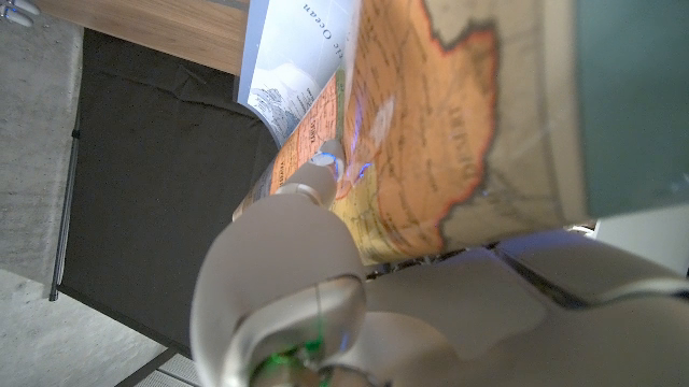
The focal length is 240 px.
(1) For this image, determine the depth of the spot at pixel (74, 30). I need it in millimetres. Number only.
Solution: 792
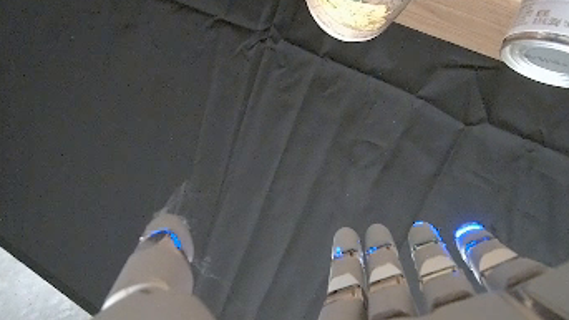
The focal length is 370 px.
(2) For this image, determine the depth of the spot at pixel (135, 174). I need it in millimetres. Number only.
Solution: 908
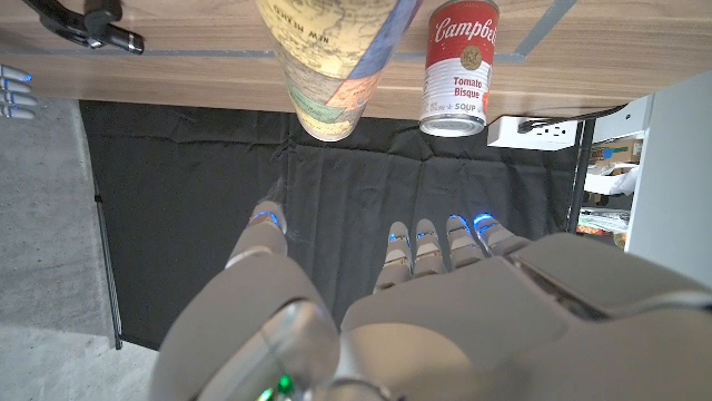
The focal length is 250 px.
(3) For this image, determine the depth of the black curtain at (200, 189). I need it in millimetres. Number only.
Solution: 836
